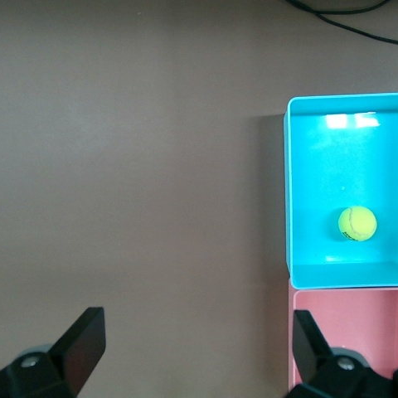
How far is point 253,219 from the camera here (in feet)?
2.109

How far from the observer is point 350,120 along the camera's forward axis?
0.604 metres

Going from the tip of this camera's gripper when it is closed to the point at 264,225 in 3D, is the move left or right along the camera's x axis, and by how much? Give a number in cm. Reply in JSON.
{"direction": "right", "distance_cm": 13.2}

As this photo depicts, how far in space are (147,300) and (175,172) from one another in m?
0.276

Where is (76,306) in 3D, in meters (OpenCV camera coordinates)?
(-0.259, 0.228, 0.698)

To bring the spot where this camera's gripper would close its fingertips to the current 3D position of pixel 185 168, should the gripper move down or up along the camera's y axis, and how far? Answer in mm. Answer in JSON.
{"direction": "up", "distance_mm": 121}

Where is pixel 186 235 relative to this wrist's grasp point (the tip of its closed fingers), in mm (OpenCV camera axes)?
(-27, 13, 495)

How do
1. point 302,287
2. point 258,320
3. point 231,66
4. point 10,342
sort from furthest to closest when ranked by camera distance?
1. point 10,342
2. point 258,320
3. point 231,66
4. point 302,287

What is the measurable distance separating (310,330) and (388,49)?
65.4cm

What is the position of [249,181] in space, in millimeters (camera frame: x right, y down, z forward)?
(101, -35, 636)

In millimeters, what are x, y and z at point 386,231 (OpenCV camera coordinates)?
(380, 65, 619)

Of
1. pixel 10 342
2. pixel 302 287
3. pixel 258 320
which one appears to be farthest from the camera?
pixel 10 342

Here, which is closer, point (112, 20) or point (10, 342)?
point (112, 20)

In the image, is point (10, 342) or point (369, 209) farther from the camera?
point (10, 342)

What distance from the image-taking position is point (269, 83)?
2.011 ft

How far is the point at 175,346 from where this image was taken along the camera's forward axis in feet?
2.252

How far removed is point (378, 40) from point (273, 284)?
520 millimetres

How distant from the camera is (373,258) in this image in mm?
628

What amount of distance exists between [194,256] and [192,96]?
320 millimetres

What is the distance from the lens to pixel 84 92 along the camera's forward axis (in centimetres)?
65.0

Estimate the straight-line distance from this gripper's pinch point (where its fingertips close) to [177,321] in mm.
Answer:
555

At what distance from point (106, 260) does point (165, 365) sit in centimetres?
26.1

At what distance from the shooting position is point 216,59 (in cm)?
61.8

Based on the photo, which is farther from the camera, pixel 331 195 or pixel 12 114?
pixel 12 114

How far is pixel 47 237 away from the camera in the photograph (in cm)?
68.8

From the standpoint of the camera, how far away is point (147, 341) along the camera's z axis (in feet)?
2.266

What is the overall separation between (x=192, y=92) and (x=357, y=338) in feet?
1.989
